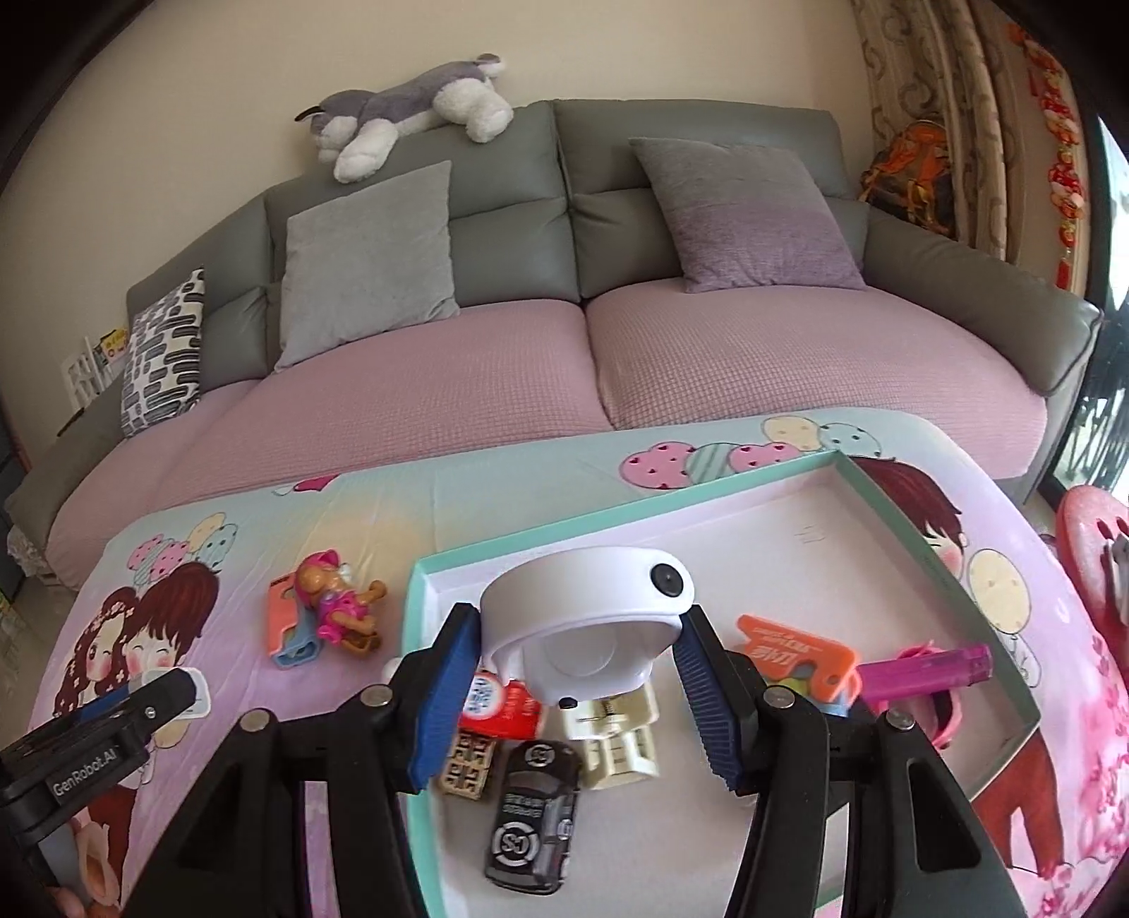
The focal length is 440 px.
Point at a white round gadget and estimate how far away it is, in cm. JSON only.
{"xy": [578, 623], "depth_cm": 9.5}
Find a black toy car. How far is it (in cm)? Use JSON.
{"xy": [527, 859], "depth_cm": 11.9}
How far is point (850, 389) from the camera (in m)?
0.412
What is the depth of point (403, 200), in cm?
67.4
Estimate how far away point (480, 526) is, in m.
0.298
